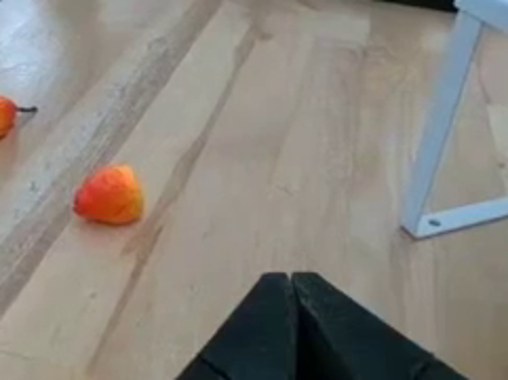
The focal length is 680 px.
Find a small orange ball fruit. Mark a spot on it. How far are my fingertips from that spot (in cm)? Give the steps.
Where the fingertips would meet: at (286, 302), depth: about 10.9 cm
Small orange ball fruit: at (106, 201), depth: about 34.6 cm
Forward = object depth - fingertip depth = 34.6 - 10.9 = 23.7 cm
Right of the fingertips: about -6.8 cm
Down from the fingertips: about -1.1 cm
Straight-line distance = sqrt(forward^2 + right^2 + down^2) = sqrt(23.7^2 + (-6.8)^2 + (-1.1)^2) = 24.7 cm
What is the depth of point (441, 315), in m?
0.319
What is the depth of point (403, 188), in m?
0.408
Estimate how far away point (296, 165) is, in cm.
42.0
